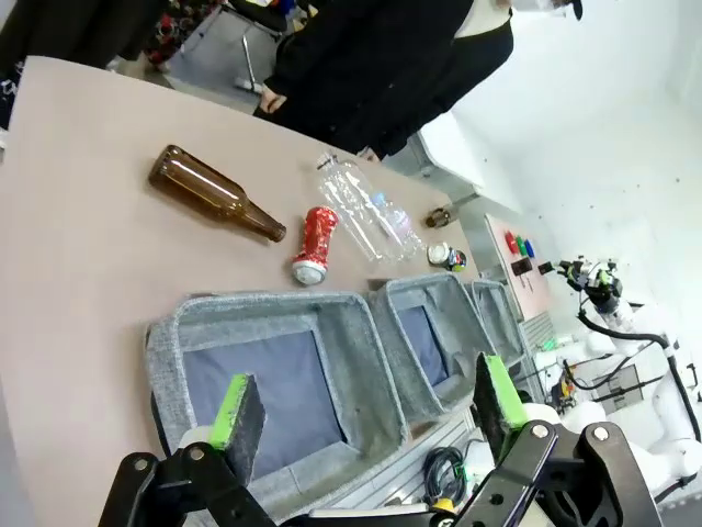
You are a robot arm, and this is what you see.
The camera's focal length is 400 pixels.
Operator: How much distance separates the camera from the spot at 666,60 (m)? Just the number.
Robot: 2.13
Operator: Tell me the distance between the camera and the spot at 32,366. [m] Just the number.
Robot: 0.26
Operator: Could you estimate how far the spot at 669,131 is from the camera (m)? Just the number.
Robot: 2.49
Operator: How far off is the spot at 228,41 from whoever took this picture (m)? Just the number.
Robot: 2.04
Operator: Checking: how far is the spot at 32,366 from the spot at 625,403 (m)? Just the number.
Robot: 2.87
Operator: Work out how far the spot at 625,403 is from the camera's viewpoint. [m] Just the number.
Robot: 2.07
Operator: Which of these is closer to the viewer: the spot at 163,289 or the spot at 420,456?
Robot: spot at 163,289
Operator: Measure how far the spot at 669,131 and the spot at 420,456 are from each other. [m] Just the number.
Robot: 3.46
